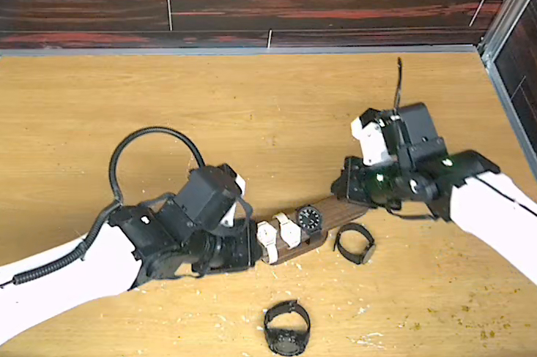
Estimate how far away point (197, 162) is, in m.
0.778
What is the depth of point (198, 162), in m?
0.778
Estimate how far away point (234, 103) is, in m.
1.136
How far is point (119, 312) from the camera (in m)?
0.866
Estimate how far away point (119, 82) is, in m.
1.173
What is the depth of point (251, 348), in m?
0.830
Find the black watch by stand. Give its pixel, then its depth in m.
(338, 244), 0.923 m
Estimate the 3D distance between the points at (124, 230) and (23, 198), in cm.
48.5
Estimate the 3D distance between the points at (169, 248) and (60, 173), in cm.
50.8
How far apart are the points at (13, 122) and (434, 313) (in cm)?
85.1
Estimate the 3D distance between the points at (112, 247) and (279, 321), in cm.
41.7
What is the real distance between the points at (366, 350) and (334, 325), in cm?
5.8
